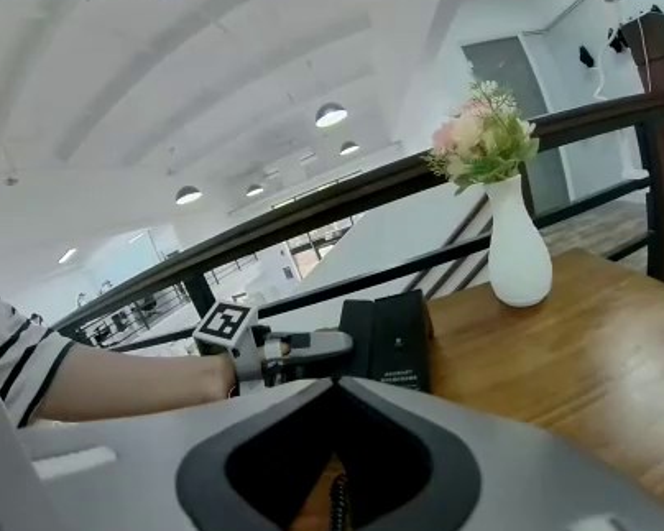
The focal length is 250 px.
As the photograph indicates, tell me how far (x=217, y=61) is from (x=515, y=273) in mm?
4356

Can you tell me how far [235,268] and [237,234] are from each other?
4765 millimetres

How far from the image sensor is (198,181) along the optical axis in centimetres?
538.3

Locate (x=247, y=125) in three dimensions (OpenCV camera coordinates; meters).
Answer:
(-1.739, -2.842, 4.546)

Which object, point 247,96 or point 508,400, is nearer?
point 508,400

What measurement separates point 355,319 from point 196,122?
525.7 centimetres

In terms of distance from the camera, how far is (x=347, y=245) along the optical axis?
7.024ft

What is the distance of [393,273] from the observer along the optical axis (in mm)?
576

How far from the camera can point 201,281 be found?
2.387 ft

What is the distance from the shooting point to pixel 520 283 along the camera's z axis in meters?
0.33

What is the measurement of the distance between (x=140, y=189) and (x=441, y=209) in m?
5.68

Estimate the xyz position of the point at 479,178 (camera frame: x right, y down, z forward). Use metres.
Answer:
(0.201, -0.118, 0.299)

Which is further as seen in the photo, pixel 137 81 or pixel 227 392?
pixel 137 81

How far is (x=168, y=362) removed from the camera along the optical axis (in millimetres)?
243

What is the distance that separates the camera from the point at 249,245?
24.19 inches

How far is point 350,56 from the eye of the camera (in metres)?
3.56

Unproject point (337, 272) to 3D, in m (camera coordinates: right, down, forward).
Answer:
(0.049, 0.057, 2.143)

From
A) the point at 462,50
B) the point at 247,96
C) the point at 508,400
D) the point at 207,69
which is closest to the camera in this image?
the point at 508,400

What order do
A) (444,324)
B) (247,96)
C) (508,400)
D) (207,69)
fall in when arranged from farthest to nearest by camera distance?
(247,96)
(207,69)
(444,324)
(508,400)

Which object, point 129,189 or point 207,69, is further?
point 129,189

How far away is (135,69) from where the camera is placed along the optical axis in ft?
7.46

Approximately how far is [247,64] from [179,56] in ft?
3.44

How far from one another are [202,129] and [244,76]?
1.49 meters
